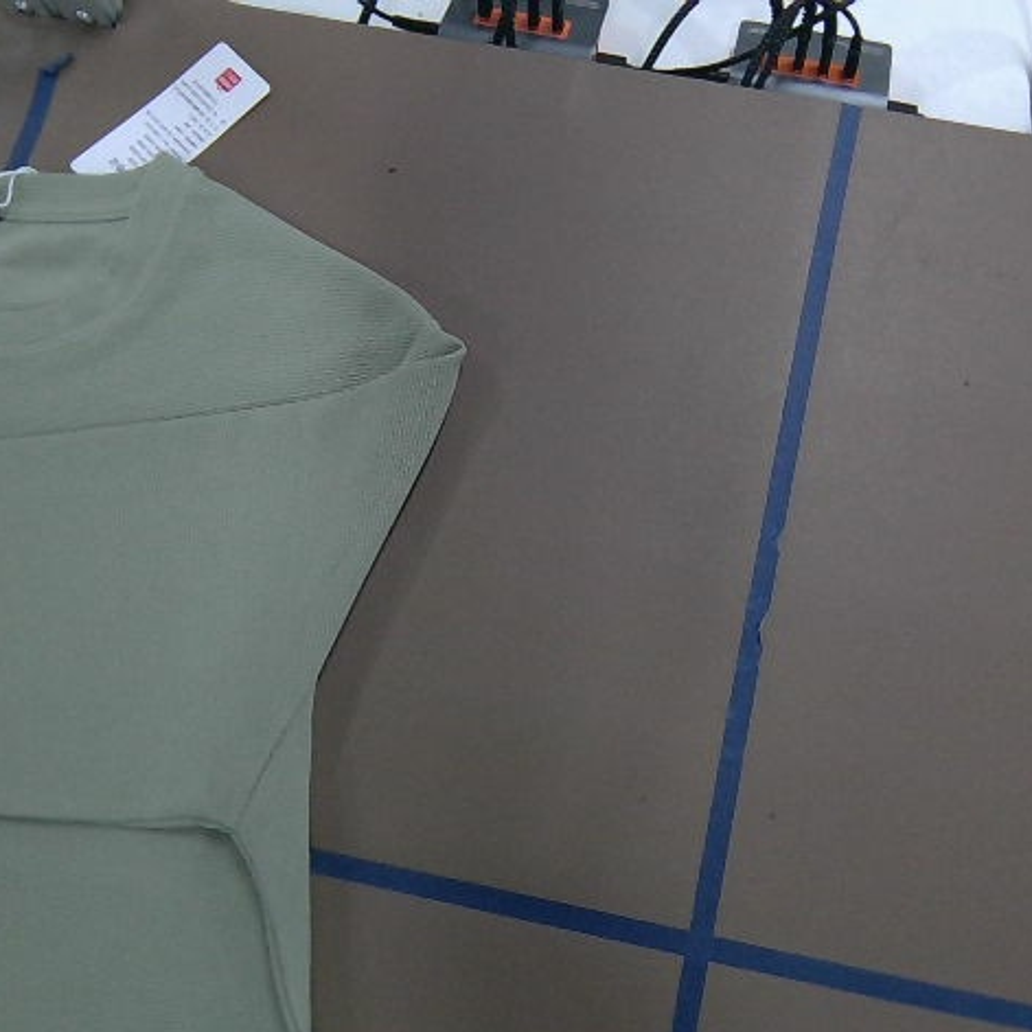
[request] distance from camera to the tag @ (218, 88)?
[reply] ~20.1 inches
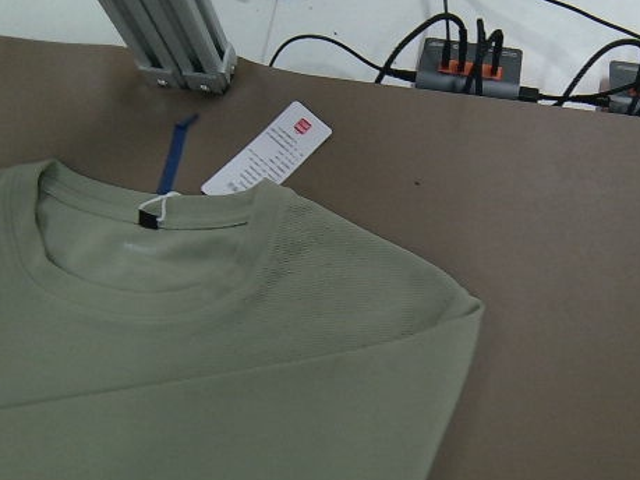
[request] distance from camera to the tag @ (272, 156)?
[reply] ~19.1 inches
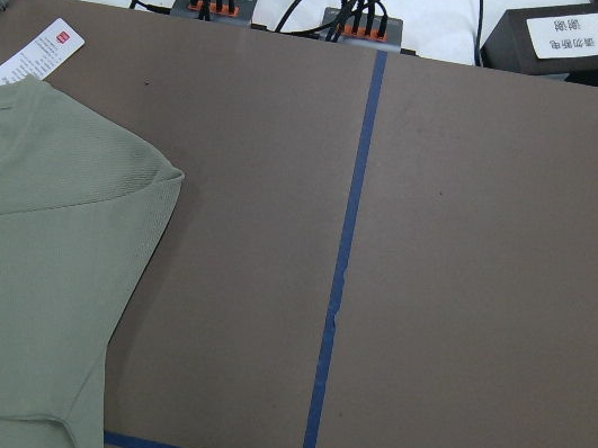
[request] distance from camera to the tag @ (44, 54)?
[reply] ~20.1 inches
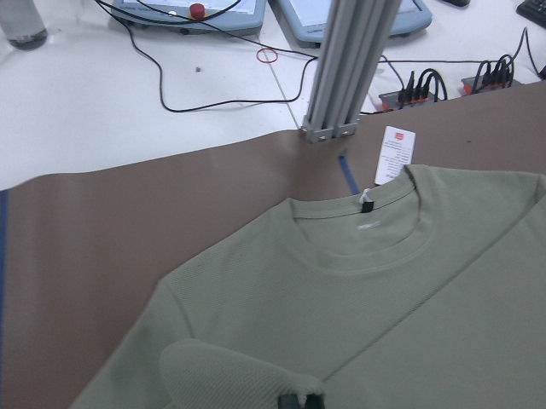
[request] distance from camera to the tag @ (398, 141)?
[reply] ~21.1 inches
